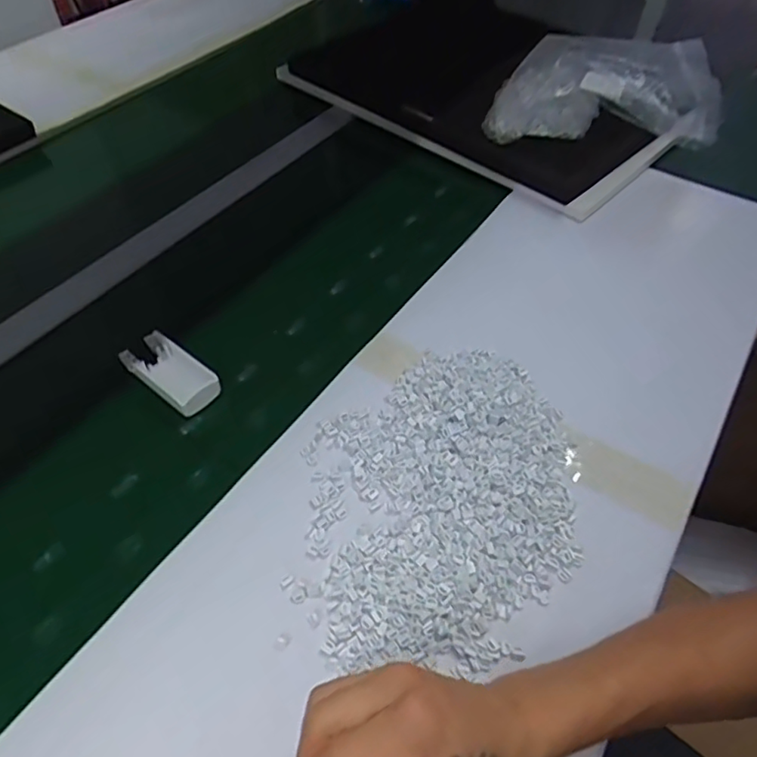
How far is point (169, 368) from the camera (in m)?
0.57
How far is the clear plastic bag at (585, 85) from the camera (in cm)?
72.6
